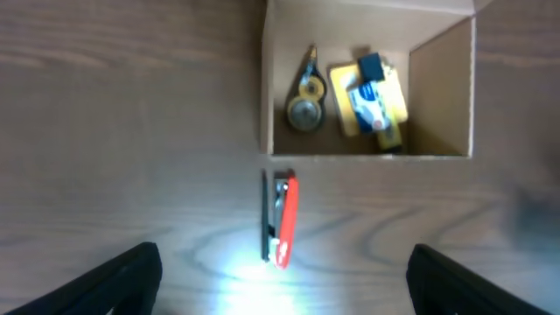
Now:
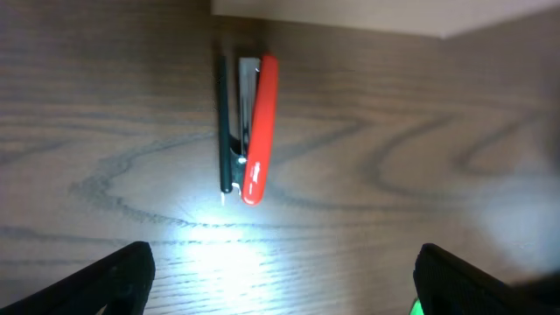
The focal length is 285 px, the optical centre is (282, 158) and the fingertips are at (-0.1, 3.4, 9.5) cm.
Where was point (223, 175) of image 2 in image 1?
[263, 249]
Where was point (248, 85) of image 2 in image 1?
[281, 195]
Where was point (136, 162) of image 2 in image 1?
[211, 240]
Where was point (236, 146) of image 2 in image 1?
[272, 232]
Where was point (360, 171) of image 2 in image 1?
[355, 247]
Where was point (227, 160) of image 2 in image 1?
[266, 240]
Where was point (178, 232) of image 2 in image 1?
[233, 285]
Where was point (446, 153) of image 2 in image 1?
[420, 233]
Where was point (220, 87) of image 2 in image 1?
[264, 195]
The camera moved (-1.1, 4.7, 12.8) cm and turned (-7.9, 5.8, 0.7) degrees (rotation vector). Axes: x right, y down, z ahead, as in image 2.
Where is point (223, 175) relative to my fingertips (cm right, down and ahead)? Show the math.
In image 1: (263, 249)
Lens distortion: small
Corrected for the turn = (263, 249) rotated by (7.9, -5.8, -0.7) degrees = (236, 208)
Disparity in y = 208 - 175 = 33 px
Pixels from centre = 208 - 158 = 50 px
Depth = (focal length · move down - pixels from centre · move ahead) / disparity = (285 · 4.7 - 50 · 12.8) / 33 = (1339.5 - 640) / 33 = 699.5 / 33 = 21.2 cm
Right of the camera = (x - centre x) · depth / focal length = (223 - 282) · 21.2 / 285 = -4.4 cm
Down from the camera = (y - centre y) · depth / focal length = (175 - 158) · 21.2 / 285 = 1.3 cm
Offset = (right, down, depth) - fingertips = (-4.4, 1.3, 21.2) - (-0.1, 3.4, 9.5) = (-4.3, -2.1, 11.7) cm
Between the fingers? no
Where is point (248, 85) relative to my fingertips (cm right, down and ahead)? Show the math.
In image 1: (281, 195)
Lens distortion: small
Corrected for the turn = (281, 195) rotated by (7.9, -5.8, -0.7) degrees = (252, 156)
Disparity in y = 156 - 85 = 71 px
Pixels from centre = 156 - 158 = -2 px
Depth = (focal length · move down - pixels from centre · move ahead) / disparity = (285 · 4.7 - (-2) · 12.8) / 71 = (1339.5 - (-25.6)) / 71 = 1365.1 / 71 = 19.2 cm
Right of the camera = (x - centre x) · depth / focal length = (248 - 282) · 19.2 / 285 = -2.3 cm
Down from the camera = (y - centre y) · depth / focal length = (85 - 158) · 19.2 / 285 = -4.9 cm
Offset = (right, down, depth) - fingertips = (-2.3, -4.9, 19.2) - (-0.1, 3.4, 9.5) = (-2.2, -8.3, 9.7) cm
Between the fingers? no
